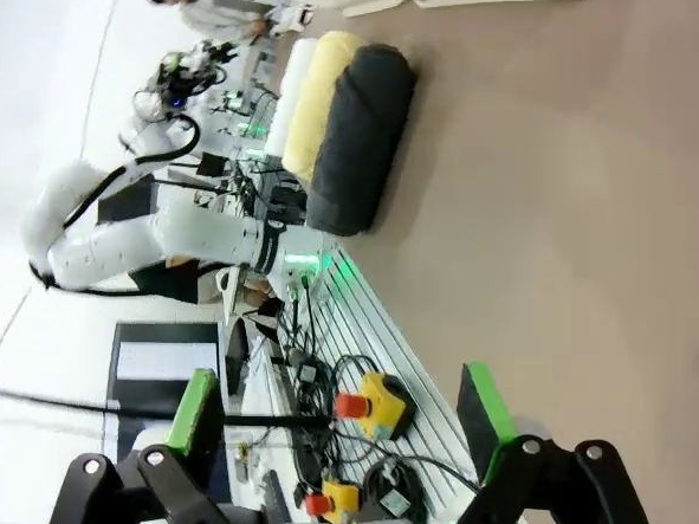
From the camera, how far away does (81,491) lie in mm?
70

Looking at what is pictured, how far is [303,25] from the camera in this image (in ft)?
6.101

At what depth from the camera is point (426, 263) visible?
37.6 cm

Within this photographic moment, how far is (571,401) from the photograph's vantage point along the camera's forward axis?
0.214 metres

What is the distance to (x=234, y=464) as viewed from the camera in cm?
128.2

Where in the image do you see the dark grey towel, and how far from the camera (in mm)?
(356, 136), 423 mm

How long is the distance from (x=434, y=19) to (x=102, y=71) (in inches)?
213.80

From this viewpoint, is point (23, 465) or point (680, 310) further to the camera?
point (23, 465)

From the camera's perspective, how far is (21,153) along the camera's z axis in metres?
4.157

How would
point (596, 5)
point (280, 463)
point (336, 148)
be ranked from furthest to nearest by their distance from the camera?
point (280, 463)
point (336, 148)
point (596, 5)

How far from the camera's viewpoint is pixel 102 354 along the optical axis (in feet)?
11.664

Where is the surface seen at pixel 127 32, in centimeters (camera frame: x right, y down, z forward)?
(-273.7, -285.2, 428.6)

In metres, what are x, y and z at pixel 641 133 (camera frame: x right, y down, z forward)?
(0.162, -0.072, 0.193)

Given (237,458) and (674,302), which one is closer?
(674,302)

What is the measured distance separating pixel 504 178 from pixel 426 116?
147 millimetres

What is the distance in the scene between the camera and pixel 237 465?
127.3 cm

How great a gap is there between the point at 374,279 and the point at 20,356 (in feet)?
13.396

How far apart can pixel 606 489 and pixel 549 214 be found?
21.0 cm
